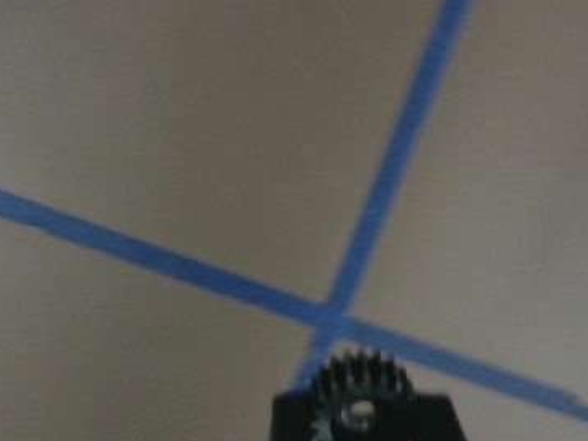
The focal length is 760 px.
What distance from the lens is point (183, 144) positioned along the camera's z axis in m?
0.280

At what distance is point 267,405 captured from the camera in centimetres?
30.9

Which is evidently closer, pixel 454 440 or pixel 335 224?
pixel 454 440

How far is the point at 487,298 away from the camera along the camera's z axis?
0.302 meters

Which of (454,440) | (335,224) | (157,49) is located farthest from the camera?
(335,224)

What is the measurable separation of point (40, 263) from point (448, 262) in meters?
0.156

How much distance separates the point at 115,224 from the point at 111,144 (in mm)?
30

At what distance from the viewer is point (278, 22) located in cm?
27.0

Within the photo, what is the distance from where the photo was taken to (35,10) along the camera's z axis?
0.264 m

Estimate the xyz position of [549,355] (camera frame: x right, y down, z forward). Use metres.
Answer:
(0.104, 0.054, 0.311)

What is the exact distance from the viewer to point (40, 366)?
0.299 metres

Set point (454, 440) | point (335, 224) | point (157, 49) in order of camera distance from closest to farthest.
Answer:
point (454, 440)
point (157, 49)
point (335, 224)

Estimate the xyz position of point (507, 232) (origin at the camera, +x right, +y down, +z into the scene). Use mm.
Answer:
(83, 5, 296)

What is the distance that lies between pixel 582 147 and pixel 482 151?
3.9 cm

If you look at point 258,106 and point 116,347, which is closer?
point 258,106

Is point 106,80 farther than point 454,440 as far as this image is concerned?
Yes

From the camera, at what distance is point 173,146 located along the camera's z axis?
28.0 centimetres

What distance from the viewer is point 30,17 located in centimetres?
26.5

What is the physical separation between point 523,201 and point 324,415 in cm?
16.8

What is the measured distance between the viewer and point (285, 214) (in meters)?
0.289

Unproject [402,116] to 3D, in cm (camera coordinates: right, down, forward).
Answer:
(4.1, -3.9, 28.2)

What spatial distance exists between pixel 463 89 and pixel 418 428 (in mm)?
164
